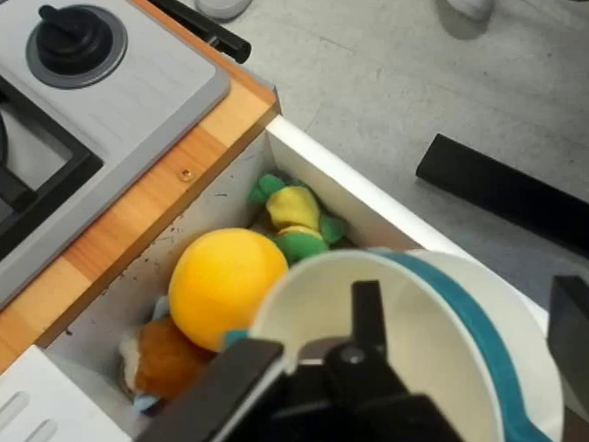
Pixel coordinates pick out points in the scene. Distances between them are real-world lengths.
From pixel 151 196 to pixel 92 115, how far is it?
4.8 centimetres

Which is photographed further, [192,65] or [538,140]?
[538,140]

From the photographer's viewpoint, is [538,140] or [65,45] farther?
[538,140]

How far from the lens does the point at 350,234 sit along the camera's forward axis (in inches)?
14.58

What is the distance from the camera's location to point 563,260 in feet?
2.703

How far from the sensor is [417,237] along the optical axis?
319 mm

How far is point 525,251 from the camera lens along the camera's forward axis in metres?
0.836

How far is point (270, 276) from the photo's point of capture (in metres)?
0.326

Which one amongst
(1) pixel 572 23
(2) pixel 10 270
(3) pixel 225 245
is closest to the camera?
(2) pixel 10 270

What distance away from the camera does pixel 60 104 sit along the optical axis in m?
0.329

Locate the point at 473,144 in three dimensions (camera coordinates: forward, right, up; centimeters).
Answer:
(90.2, 25.7, 11.0)

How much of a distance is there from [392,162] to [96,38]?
623 mm

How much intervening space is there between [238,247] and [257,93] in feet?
0.258

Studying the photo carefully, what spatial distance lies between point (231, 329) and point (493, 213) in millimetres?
615

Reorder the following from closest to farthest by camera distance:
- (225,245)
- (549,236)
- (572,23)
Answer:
1. (225,245)
2. (549,236)
3. (572,23)

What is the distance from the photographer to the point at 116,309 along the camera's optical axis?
334 mm

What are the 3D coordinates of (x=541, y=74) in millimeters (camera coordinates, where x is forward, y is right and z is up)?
(932, 369, 219)

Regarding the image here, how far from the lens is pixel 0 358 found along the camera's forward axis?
29.7 centimetres

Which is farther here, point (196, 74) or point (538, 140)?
point (538, 140)

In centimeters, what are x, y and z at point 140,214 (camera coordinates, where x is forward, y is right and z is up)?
(31.4, -7.1, 0.3)

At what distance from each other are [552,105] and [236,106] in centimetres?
71.6

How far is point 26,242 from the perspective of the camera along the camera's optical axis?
0.981 ft

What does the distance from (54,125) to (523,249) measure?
0.673m
